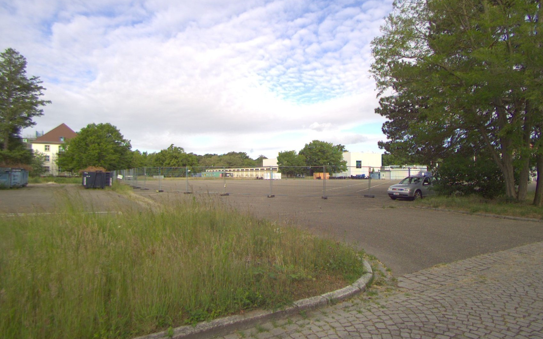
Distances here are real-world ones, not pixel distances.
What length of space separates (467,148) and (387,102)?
507cm

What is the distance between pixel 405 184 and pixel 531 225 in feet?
29.4

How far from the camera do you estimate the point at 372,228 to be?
8911 millimetres

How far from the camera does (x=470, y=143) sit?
60.0 feet

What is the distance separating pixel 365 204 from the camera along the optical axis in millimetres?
15947

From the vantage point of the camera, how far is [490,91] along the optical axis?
39.2 ft

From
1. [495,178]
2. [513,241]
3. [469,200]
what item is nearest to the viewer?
[513,241]

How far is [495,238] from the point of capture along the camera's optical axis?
7.77m

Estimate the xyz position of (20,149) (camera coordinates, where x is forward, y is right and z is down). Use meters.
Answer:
(69.58, -56.75, -4.34)

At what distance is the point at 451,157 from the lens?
54.4ft

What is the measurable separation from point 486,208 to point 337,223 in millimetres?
7079

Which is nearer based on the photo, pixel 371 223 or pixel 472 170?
pixel 371 223

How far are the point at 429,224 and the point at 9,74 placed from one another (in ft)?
303

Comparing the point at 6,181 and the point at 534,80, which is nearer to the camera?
the point at 534,80

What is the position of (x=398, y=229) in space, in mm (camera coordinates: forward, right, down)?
(8704, 3471, 1586)

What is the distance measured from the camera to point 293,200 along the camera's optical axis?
57.0 feet

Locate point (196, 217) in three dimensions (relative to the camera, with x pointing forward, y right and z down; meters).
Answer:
(6.97, -1.66, 1.02)

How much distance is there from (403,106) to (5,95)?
285 feet

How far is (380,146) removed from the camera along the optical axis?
23.7 metres

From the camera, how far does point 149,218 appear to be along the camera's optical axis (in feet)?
20.3

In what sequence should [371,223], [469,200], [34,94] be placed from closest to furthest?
[371,223], [469,200], [34,94]

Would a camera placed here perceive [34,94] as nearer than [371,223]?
No

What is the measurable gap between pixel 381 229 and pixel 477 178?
9401 mm
